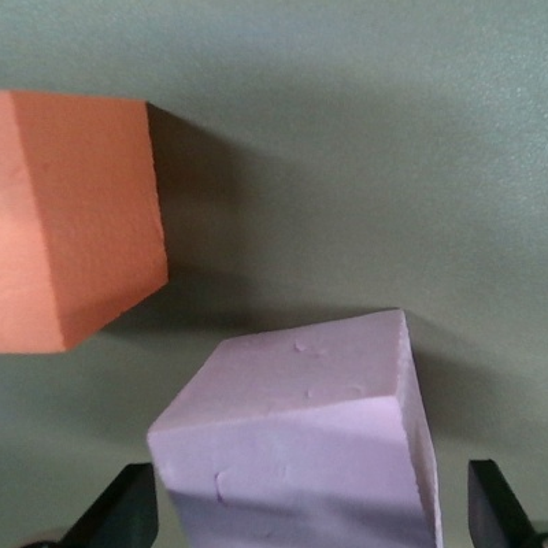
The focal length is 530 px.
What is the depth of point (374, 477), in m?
0.12
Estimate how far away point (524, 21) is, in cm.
14.5
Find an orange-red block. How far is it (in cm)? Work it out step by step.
Location: (36, 229)
Endpoints: (36, 92), (36, 351)
Size in pixels = 351 - 92 = 259 px
Actual size ≈ 5.8 cm
Depth = focal length · actual size / size in pixels = 530 · 5.8 / 259 = 11.9 cm
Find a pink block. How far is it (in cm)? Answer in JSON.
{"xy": [295, 459], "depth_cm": 11.9}
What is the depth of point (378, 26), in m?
0.15
